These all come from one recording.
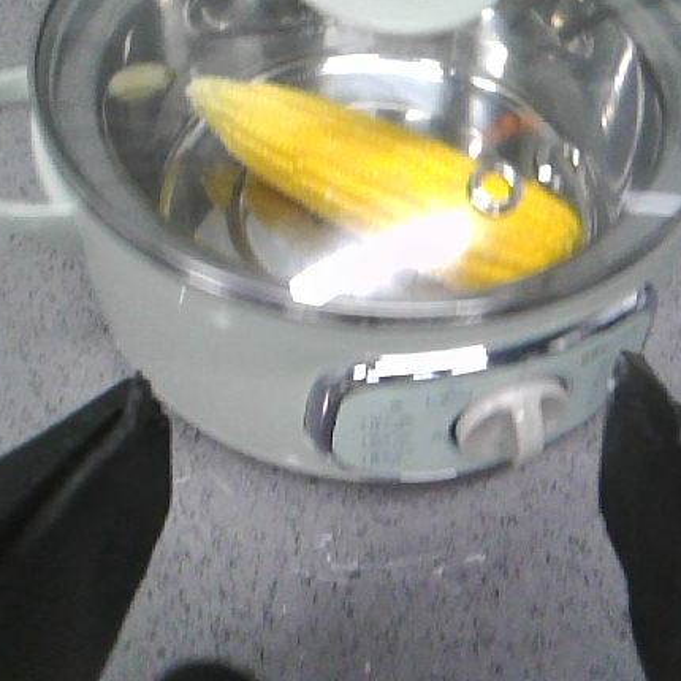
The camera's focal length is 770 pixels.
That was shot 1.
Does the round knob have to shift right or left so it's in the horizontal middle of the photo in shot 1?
left
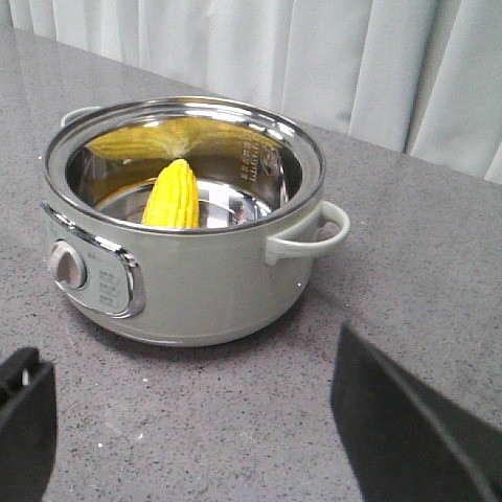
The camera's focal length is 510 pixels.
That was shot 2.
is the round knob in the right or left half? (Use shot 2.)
left
